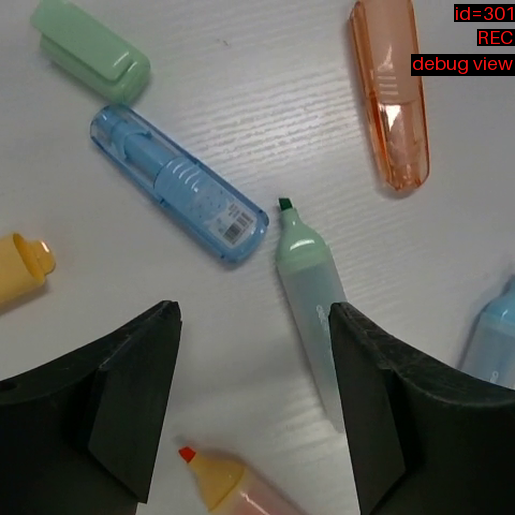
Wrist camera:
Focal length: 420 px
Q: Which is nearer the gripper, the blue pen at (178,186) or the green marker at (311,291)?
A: green marker
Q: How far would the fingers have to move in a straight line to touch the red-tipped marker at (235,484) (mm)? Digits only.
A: 81
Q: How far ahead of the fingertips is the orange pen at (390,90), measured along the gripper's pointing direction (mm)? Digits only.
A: 88
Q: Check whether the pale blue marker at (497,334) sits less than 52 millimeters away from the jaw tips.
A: no
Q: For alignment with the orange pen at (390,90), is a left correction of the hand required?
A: no
